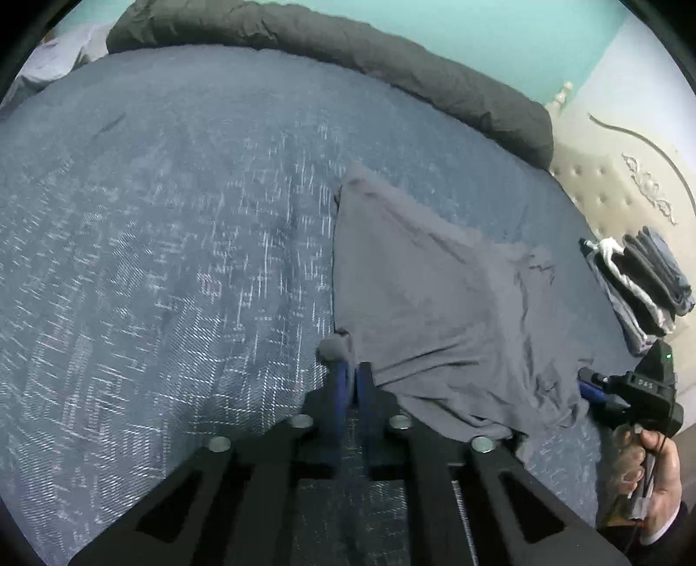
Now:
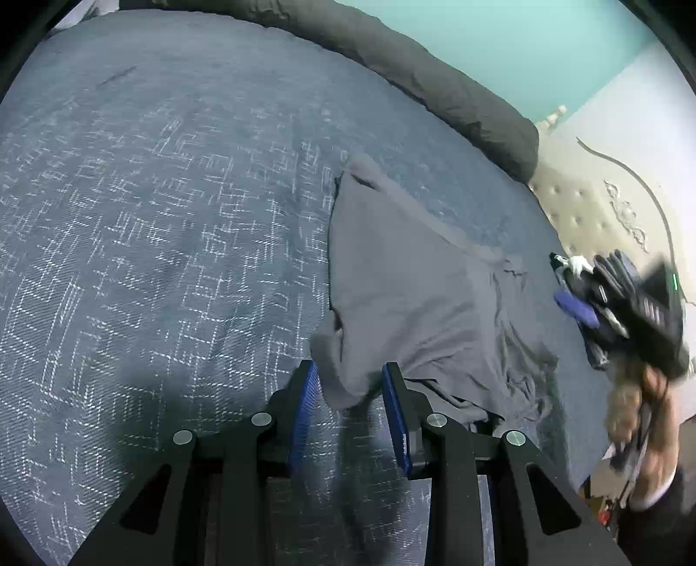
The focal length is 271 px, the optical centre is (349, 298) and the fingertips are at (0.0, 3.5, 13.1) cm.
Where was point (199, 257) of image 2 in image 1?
[196, 300]
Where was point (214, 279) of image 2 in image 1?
[211, 320]
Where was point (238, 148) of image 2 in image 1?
[229, 183]
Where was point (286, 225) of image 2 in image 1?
[279, 257]
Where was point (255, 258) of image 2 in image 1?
[250, 295]
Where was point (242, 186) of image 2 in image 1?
[233, 223]
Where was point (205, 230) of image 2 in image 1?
[200, 272]
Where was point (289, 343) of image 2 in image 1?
[287, 377]
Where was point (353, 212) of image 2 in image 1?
[356, 229]
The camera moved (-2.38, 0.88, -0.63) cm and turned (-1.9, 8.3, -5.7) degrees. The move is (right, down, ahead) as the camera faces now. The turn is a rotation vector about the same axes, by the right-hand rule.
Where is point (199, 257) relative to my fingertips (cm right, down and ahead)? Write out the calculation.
Same point in image 1: (196, 300)
Lens distortion: too large to triangulate
Estimated depth ≈ 11.9 cm
Right of the camera ≈ -7.5 cm
Down from the camera ≈ -2.0 cm
Offset = (right, down, depth) - fingertips = (-7.5, -2.0, 11.9) - (0.0, 3.5, 13.1) = (-7.5, -5.5, -1.2) cm
Between the fingers? no
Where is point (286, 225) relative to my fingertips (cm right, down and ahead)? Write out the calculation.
Same point in image 1: (279, 257)
Lens distortion: small
Without the rotation = (279, 257) rotated by (1.9, -8.3, 5.7) degrees = (240, 236)
Shift in x = 240 - 286 = -46 px
Pixels from centre = 240 - 349 = -109 px
Depth = (focal length * move right - pixels from centre * move ahead) / shift = (271 * (-2.38) - (-109) * (-0.63)) / (-46) = (-644.98 - 68.67) / (-46) = -713.65 / (-46) = 15.5 cm
Right of the camera ≈ -3.8 cm
Down from the camera ≈ -4.4 cm
Offset = (right, down, depth) - fingertips = (-3.8, -4.4, 15.5) - (0.0, 3.5, 13.1) = (-3.8, -7.9, 2.4) cm
Between the fingers? no
